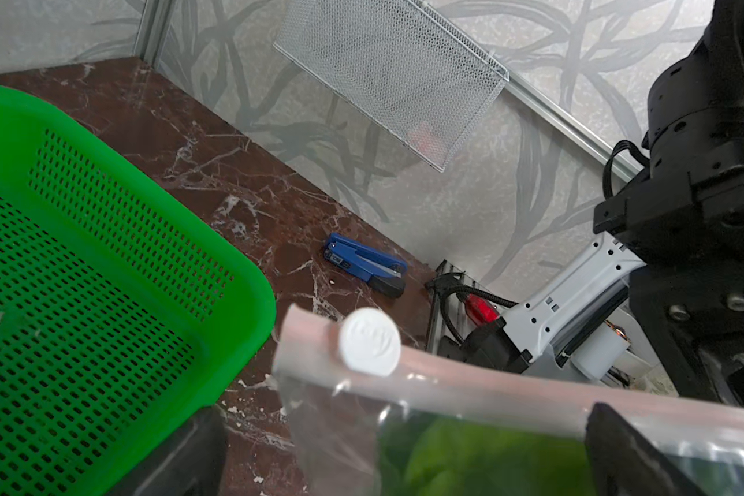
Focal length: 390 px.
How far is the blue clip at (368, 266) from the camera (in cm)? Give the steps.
True size ≈ 14.8 cm
Edge pixels: (323, 248), (404, 281)
Apparent size = sqrt((404 - 323)^2 + (281 - 248)^2) = 87 px
Depth = focal length * true size / apparent size = 390 * 14.8 / 87 = 66.3 cm
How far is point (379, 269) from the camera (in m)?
0.658
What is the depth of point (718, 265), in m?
0.152
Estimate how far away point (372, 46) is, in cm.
68.2
